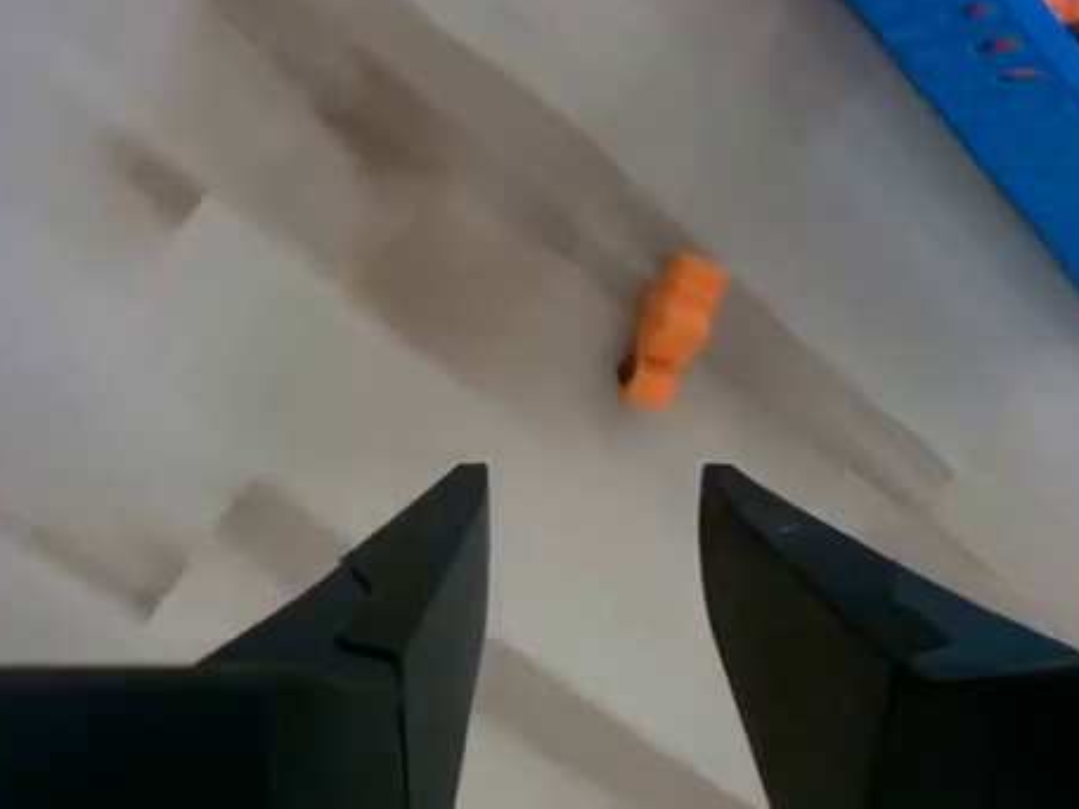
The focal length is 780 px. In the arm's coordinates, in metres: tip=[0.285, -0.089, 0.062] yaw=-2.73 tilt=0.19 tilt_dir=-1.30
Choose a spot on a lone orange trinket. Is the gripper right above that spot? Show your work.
Lone orange trinket: at (666, 332)
Spot straight below the gripper: (576, 408)
Offset right in the picture ~ 0.017 m
Offset up in the picture ~ 0.020 m
Picture right, in the arm's axes = (cos(yaw), sin(yaw)) = (cos(-2.73), sin(-2.73)) = (-0.916, -0.400)
Picture up, in the arm's axes = (-sin(yaw), cos(yaw)) = (0.400, -0.916)
Move = offset right * picture right + offset up * picture up = 0.017 * (-0.916, -0.400) + 0.020 * (0.400, -0.916) = (-0.008, -0.025) m
Target = tip + move = (0.285, -0.089) + (-0.008, -0.025) = (0.277, -0.114) m
Distance to move = sqrt((-0.008)**2 + (-0.025)**2) = 0.026 m
Lined up (within 0.02 m)? 0.026 >= 0.02, so no
